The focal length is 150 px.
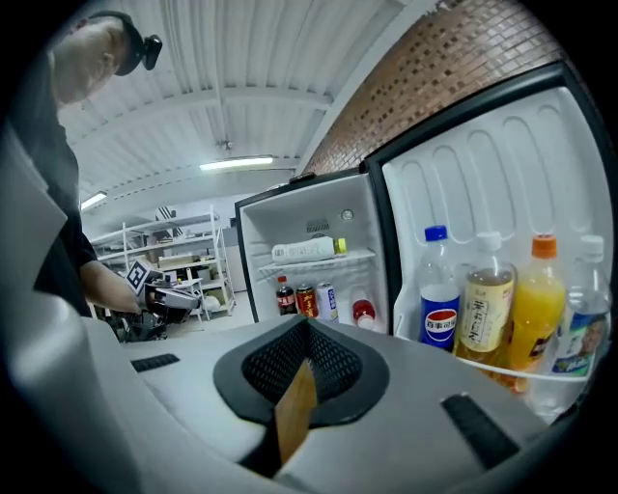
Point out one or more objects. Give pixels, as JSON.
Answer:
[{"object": "orange drink", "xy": [536, 303]}, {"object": "tea bottle", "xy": [486, 309]}, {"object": "blue-labelled bottle", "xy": [440, 299]}]

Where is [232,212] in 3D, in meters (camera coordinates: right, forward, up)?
(-1.953, 3.498, 0.804)

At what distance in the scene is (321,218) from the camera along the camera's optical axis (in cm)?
56.5

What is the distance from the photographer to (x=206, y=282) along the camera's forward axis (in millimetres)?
2449

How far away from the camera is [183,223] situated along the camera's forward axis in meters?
2.351

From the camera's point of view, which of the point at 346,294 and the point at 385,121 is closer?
the point at 346,294

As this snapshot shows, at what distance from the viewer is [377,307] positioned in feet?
1.217

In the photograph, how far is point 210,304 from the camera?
219.3cm

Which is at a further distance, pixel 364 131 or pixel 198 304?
pixel 364 131

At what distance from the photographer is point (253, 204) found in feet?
1.362

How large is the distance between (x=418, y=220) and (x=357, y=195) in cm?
24.2

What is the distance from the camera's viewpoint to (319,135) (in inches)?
73.81

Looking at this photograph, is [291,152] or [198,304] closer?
[198,304]

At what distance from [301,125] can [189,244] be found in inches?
120.39

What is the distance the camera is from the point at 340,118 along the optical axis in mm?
1364

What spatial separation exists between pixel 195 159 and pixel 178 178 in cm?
59.3

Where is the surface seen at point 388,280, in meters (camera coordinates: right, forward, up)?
(0.175, 0.285, -0.079)

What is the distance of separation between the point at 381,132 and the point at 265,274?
1.363m
